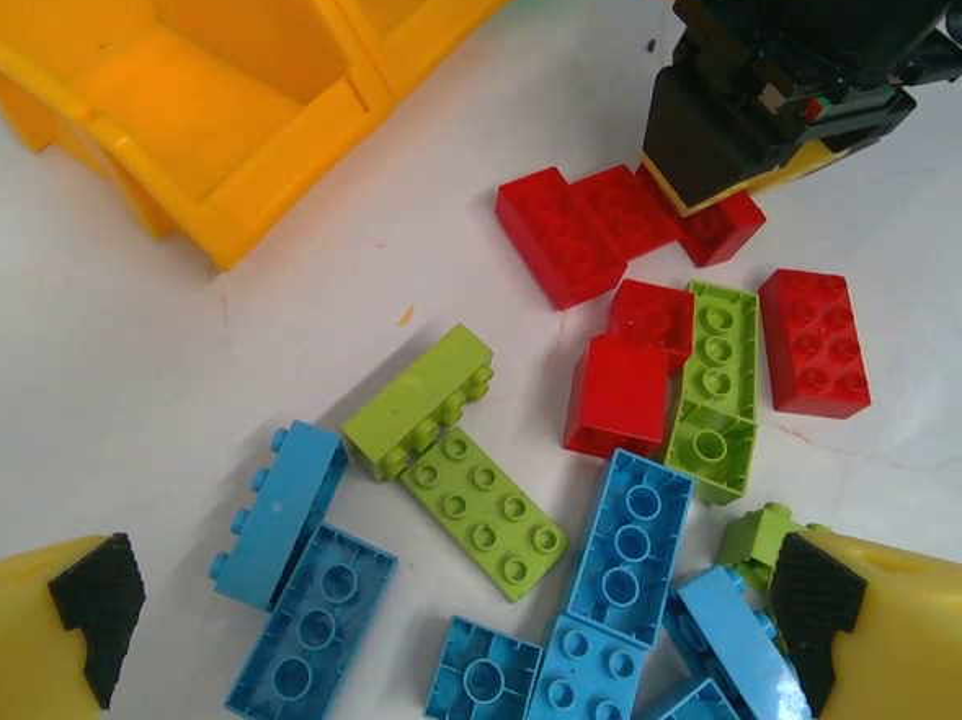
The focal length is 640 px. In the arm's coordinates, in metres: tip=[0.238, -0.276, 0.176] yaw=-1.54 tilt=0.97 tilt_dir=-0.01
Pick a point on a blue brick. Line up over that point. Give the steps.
Blue brick: at (299, 662)
Spot straight below the gripper: (428, 642)
Error right in the image ~ -0.043 m
Error up in the image ~ -0.007 m
Image right, in the arm's axes = (cos(yaw), sin(yaw)) = (cos(-1.54), sin(-1.54)) = (0.031, -1.000)
Image up, in the arm's axes = (-sin(yaw), cos(yaw)) = (1.000, 0.031)
Move = error right * image right + error up * image up = -0.043 * (0.031, -1.000) + (-0.007) * (1.000, 0.031) = (-0.008, 0.043) m
Goal = tip + move = (0.238, -0.276) + (-0.008, 0.043) = (0.230, -0.233) m
Length of the move = sqrt((-0.008)**2 + 0.043**2) = 0.044 m
Lined up already (within 0.02 m)? 0.044 >= 0.02, so no
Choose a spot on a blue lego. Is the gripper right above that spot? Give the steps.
Blue lego: at (296, 490)
Spot straight below the gripper: (428, 642)
Error right in the image ~ -0.048 m
Error up in the image ~ 0.046 m
Image right, in the arm's axes = (cos(yaw), sin(yaw)) = (cos(-1.54), sin(-1.54)) = (0.031, -1.000)
Image up, in the arm's axes = (-sin(yaw), cos(yaw)) = (1.000, 0.031)
Move = error right * image right + error up * image up = -0.048 * (0.031, -1.000) + 0.046 * (1.000, 0.031) = (0.045, 0.049) m
Goal = tip + move = (0.238, -0.276) + (0.045, 0.049) = (0.283, -0.227) m
Length of the move = sqrt(0.045**2 + 0.049**2) = 0.067 m
Lined up (within 0.02 m)? 0.067 >= 0.02, so no
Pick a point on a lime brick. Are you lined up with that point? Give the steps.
Lime brick: at (495, 523)
Spot straight below the gripper: (428, 642)
Error right in the image ~ 0.024 m
Error up in the image ~ 0.041 m
Image right, in the arm's axes = (cos(yaw), sin(yaw)) = (cos(-1.54), sin(-1.54)) = (0.031, -1.000)
Image up, in the arm's axes = (-sin(yaw), cos(yaw)) = (1.000, 0.031)
Move = error right * image right + error up * image up = 0.024 * (0.031, -1.000) + 0.041 * (1.000, 0.031) = (0.042, -0.023) m
Goal = tip + move = (0.238, -0.276) + (0.042, -0.023) = (0.280, -0.299) m
Length of the move = sqrt(0.042**2 + (-0.023)**2) = 0.048 m
Lined up (within 0.02 m)? 0.048 >= 0.02, so no
